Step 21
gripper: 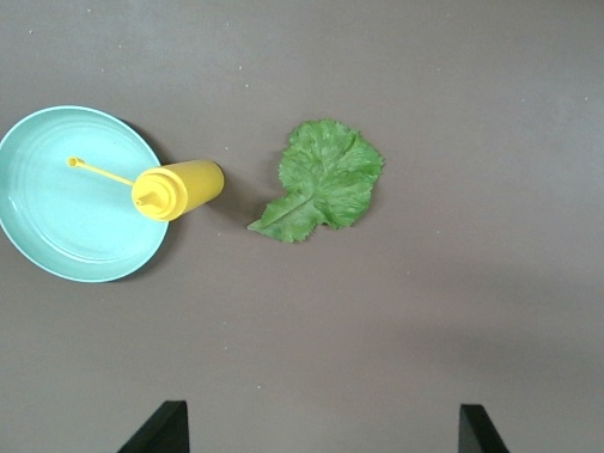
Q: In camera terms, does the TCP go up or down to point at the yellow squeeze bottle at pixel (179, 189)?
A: Up.
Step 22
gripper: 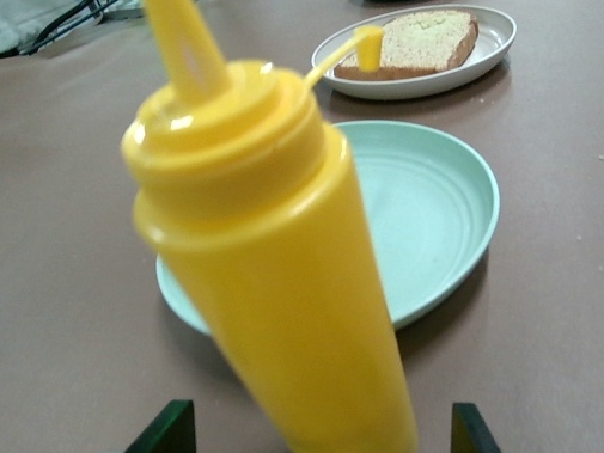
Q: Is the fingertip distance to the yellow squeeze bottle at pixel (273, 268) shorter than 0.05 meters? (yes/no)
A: No.
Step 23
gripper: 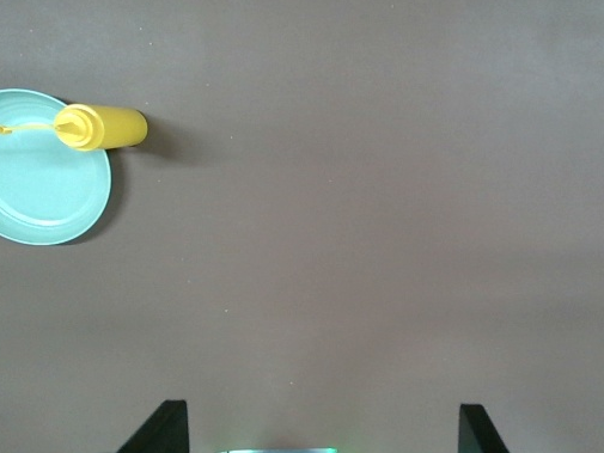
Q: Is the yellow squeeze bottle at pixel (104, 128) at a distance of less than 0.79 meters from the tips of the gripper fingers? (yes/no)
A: Yes.
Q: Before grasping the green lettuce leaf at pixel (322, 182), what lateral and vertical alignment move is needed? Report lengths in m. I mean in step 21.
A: Left 0.027 meters / up 0.089 meters.
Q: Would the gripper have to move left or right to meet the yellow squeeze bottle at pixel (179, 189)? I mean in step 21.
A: Left.
